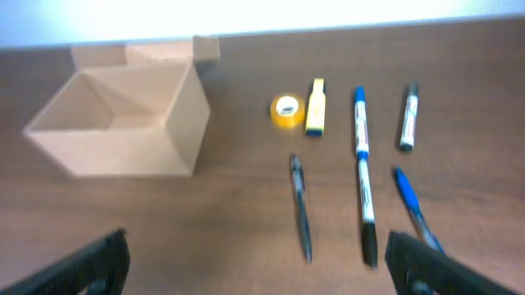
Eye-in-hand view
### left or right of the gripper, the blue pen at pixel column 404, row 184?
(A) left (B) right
B

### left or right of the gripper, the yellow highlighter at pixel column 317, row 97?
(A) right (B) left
A

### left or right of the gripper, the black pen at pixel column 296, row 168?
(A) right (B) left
A

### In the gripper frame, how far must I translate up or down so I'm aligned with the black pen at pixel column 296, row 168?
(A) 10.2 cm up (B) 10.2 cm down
B

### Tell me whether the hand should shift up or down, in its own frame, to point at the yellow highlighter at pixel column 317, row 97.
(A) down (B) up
A

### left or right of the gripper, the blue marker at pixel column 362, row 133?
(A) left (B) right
B

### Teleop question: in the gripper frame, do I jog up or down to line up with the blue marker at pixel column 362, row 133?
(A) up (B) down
B

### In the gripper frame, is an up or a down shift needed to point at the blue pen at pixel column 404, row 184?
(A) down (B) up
A

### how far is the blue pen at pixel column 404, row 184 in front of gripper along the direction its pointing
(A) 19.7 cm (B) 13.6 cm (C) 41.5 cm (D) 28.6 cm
A

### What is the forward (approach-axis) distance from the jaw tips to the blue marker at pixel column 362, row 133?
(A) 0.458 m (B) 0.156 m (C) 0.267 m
C

